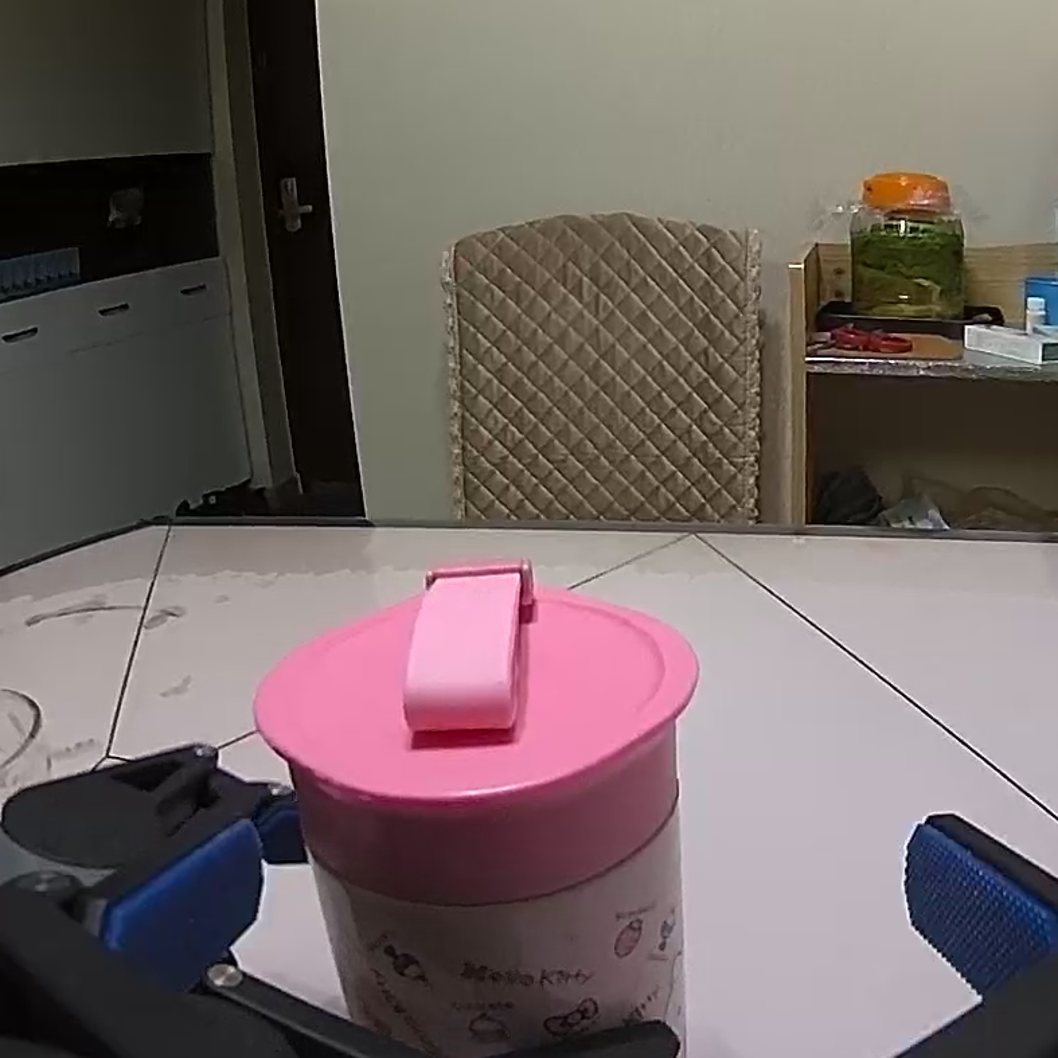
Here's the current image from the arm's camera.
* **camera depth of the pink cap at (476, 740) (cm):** 18.3
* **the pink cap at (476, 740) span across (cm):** 8.6
